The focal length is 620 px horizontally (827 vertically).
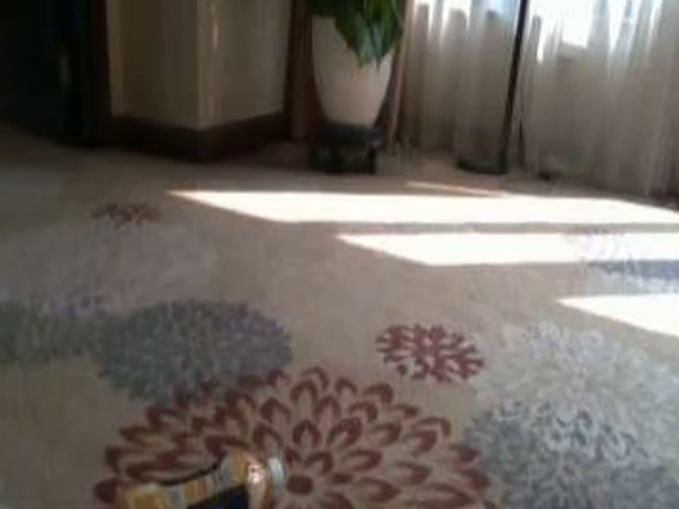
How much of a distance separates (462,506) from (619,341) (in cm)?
64.9

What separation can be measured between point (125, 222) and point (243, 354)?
2.414 ft

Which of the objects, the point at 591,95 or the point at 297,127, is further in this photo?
the point at 297,127

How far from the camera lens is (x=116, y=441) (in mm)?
882

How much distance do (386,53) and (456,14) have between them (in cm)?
66.3

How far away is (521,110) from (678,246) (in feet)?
2.955

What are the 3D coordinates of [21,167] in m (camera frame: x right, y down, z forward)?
(-1.093, -0.223, 2.103)

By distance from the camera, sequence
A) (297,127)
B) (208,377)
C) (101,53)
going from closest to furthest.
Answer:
(208,377), (101,53), (297,127)

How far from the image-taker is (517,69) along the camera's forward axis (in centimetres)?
254.2

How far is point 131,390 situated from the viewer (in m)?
0.996

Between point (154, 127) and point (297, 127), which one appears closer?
point (154, 127)

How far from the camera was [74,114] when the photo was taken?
8.053 ft

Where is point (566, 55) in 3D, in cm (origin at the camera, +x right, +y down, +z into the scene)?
(90.8, -59.2, 255.7)

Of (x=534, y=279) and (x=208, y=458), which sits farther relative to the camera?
(x=534, y=279)

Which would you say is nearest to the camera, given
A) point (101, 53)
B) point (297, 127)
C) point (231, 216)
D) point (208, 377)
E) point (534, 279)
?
point (208, 377)

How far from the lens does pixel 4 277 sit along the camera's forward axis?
133.3 centimetres

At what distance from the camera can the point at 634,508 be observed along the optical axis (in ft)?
2.777

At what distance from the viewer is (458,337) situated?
1252 millimetres

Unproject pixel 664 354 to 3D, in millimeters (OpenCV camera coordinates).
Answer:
(663, 155, 1260)

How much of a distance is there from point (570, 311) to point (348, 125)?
114.9 centimetres

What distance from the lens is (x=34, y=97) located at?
2.539 m

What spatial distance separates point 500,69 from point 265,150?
3.392 feet

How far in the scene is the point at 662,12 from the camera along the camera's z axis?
2.341 metres
